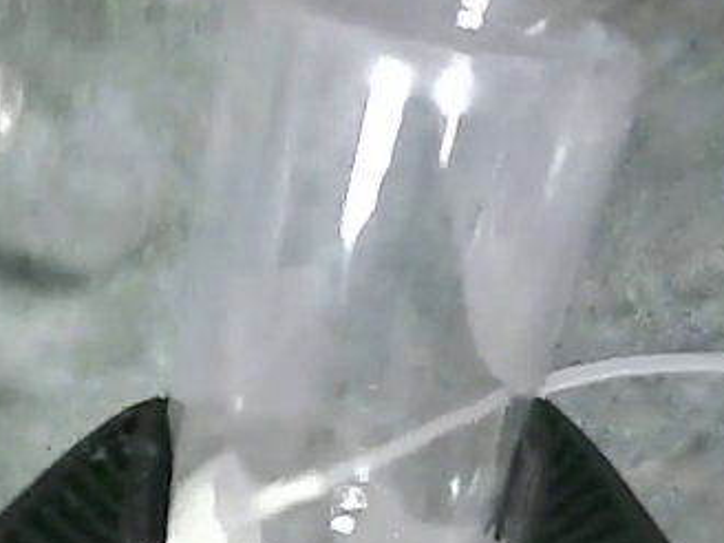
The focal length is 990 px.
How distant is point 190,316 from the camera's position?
18.2 centimetres

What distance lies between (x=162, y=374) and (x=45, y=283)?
2.7 centimetres

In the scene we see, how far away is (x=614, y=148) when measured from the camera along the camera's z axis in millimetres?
170

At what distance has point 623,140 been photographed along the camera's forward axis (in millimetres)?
172

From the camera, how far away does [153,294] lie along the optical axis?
18.1 cm

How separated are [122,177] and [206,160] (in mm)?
15

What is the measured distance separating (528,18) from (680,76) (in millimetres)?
28

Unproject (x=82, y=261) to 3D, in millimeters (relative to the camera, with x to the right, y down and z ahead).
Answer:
(-50, -2, 179)

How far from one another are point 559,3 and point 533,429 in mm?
74

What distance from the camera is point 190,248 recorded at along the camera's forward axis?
178mm

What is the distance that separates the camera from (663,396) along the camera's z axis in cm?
18.9

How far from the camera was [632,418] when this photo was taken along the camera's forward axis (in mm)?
191

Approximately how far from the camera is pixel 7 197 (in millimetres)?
175

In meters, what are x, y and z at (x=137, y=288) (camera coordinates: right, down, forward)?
(-0.041, 0.003, 0.181)

